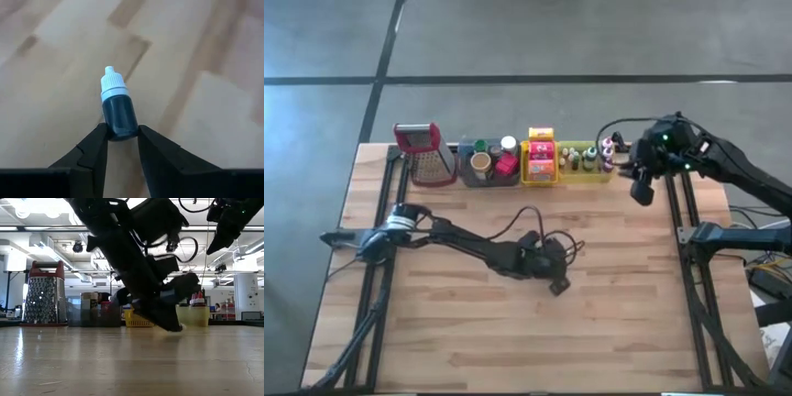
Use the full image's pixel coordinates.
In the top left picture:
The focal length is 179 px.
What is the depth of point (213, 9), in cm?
15.8
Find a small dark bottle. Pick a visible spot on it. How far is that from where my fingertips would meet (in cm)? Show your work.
Where the fingertips would meet: pixel (123, 131), depth ≈ 11.0 cm
Small dark bottle: pixel (119, 110), depth ≈ 10.0 cm
Forward = object depth - fingertip depth = 10.0 - 11.0 = -1.0 cm
Right of the fingertips ≈ -0.3 cm
Down from the fingertips ≈ -1.4 cm
Distance = √(forward² + right² + down²) = √((-1.0)² + (-0.3)² + (-1.4)²) = 1.7 cm
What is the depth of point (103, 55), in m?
0.139
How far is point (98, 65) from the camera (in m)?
0.135
